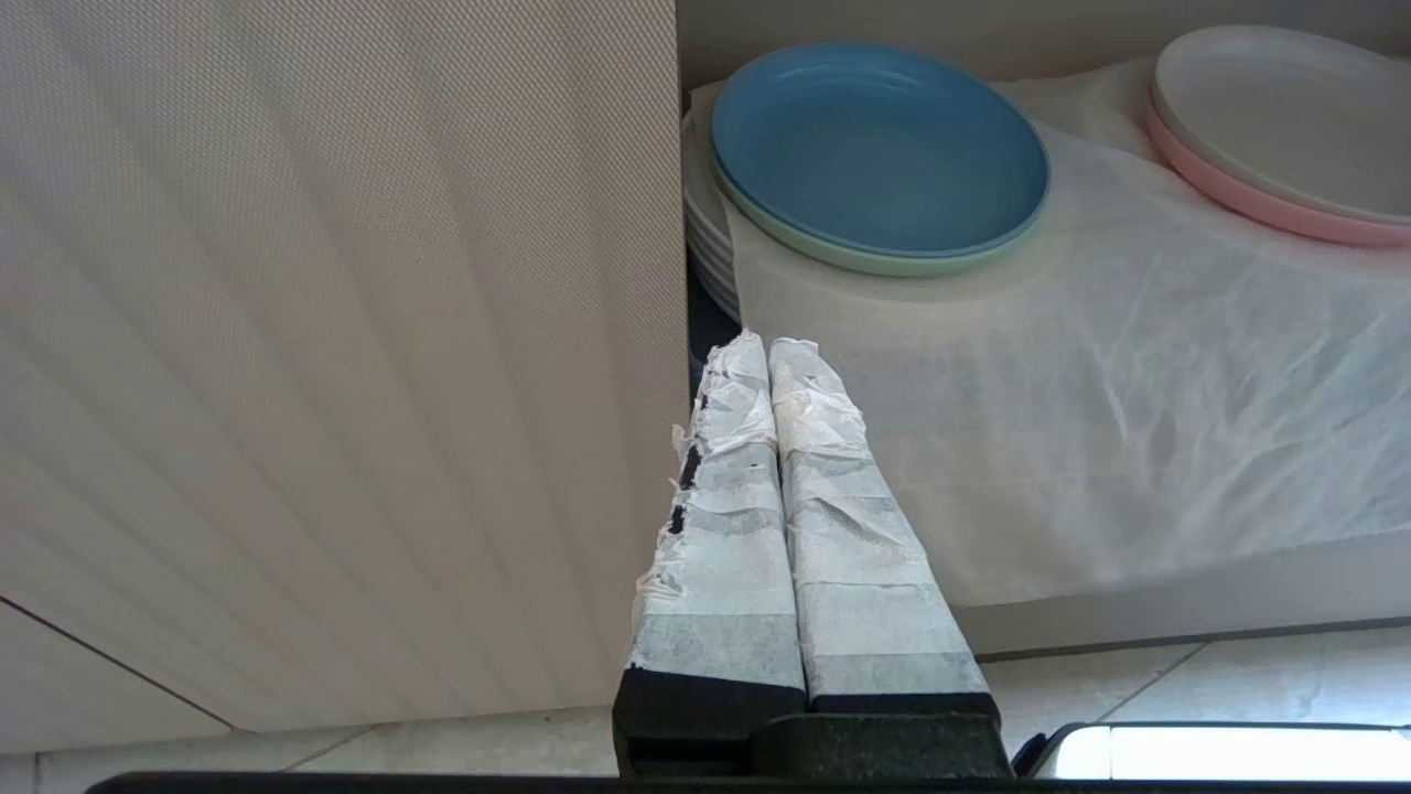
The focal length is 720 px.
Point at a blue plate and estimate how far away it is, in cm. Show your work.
Pixel: (878, 149)
Endpoints: (709, 142), (1050, 179)
Span in the image = sqrt((1050 - 709)**2 + (179 - 142)**2) = 343 px
Physical span ~ 19.3 cm
Distance = focal length * physical span / span in the image = 720 * 19.3 / 343 = 40.5 cm
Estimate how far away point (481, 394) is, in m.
0.31
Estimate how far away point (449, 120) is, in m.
0.21
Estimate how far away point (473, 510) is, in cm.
37.9
